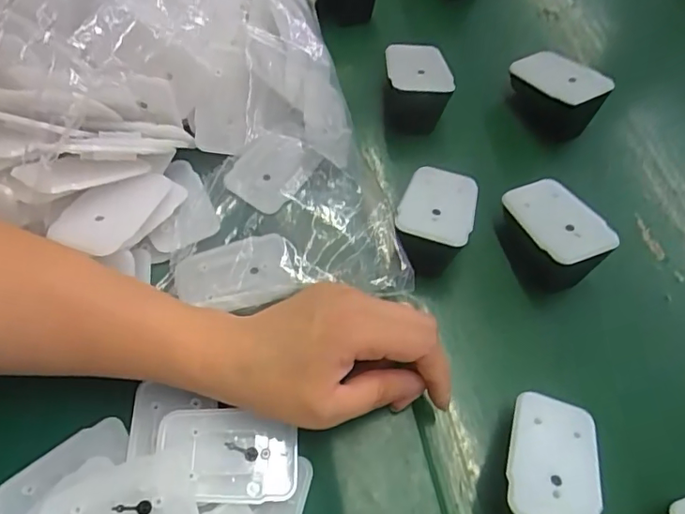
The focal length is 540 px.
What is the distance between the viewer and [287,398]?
25.9cm

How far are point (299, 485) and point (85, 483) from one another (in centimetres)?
10.2

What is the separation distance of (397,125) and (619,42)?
0.776 feet

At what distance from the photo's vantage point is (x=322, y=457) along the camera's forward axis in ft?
0.94

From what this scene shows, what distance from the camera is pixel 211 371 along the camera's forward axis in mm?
265

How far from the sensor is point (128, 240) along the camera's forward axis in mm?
302

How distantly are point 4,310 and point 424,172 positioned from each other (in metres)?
0.25

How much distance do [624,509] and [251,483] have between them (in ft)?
0.67

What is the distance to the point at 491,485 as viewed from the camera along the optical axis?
0.30 m

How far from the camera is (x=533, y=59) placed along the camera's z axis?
16.11 inches

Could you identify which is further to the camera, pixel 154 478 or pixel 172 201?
pixel 172 201

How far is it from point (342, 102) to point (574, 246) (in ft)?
0.62

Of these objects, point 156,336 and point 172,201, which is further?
point 172,201

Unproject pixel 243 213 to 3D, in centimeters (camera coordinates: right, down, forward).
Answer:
(-6.4, -2.8, 35.2)

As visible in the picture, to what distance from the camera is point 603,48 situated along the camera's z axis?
1.598 ft

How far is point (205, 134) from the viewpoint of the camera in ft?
1.18

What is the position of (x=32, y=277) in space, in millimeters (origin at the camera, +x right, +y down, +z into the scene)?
(-143, 9, 251)

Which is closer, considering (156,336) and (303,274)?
(156,336)

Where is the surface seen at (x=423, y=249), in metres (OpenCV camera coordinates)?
(0.048, -0.005, 0.323)

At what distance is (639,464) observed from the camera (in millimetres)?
307

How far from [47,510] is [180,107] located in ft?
0.79
